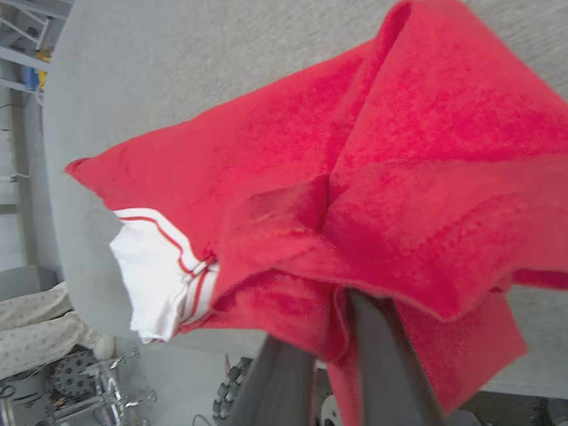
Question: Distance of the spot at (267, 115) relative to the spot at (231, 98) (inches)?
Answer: 1.6 in.

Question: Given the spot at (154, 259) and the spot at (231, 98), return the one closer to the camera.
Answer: The spot at (231, 98).

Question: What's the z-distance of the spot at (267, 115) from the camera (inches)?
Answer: 7.5 in.

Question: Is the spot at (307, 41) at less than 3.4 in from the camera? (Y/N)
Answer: N.

